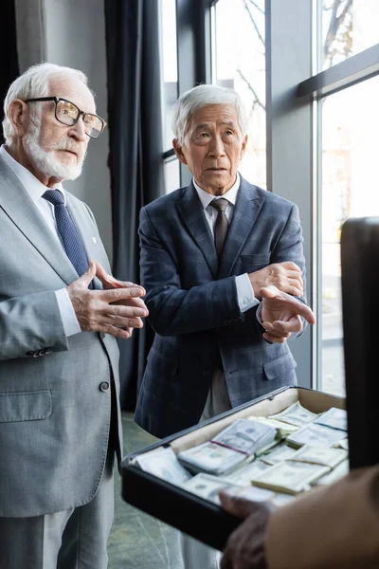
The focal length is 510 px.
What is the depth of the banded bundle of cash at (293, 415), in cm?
99.5
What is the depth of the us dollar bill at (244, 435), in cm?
86.3
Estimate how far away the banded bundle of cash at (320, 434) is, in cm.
87.0
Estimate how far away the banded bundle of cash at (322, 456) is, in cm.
79.2
